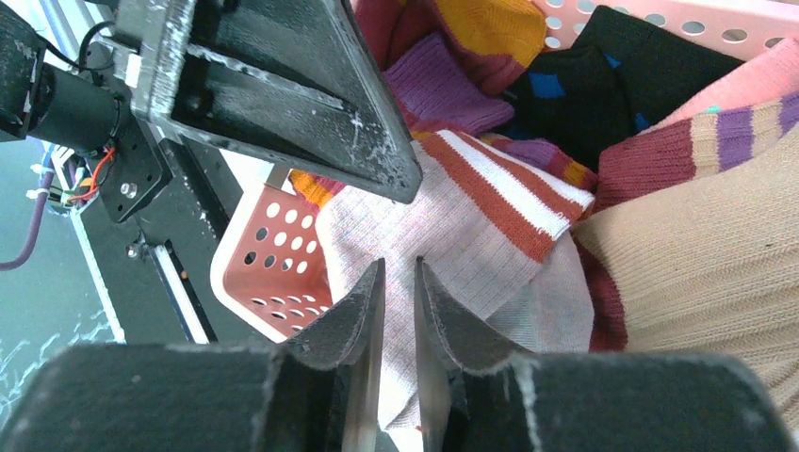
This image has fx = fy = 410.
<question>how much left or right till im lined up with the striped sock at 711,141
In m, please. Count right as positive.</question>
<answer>0.133</answer>
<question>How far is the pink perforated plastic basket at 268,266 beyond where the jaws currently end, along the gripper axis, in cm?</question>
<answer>5.0</answer>
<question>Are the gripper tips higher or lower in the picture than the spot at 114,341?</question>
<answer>Higher.</answer>
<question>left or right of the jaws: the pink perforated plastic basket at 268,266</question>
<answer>left</answer>
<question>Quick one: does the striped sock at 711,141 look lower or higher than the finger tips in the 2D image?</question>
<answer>Higher.</answer>
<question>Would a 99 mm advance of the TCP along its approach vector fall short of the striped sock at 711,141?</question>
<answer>No.</answer>
